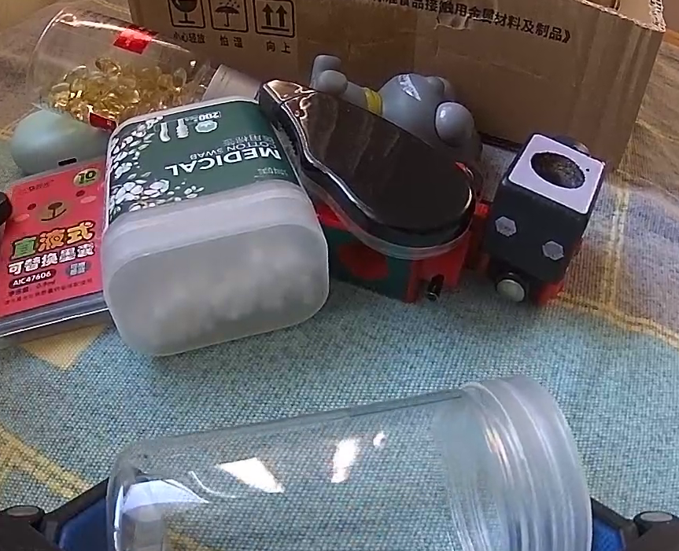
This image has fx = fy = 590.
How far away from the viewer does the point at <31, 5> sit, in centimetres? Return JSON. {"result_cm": 40.8}
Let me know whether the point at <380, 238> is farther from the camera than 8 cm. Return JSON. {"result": true}
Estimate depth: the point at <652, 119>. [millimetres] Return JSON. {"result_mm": 292}
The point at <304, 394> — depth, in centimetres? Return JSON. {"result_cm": 16.8}
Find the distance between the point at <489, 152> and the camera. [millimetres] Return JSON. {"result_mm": 253}
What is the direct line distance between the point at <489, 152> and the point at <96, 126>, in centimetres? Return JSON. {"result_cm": 17.2}
